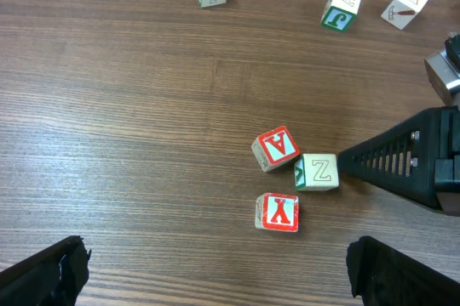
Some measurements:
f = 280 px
Q1. Is the cube at x=276, y=149 beyond where the jaws end up after a 30cm advance along their pointing direction? Write 1 for yes and 0 for no.
A1. 0

Q2. Tell me whether the cube at x=276, y=149 is left or right of the end effector.
A2. right

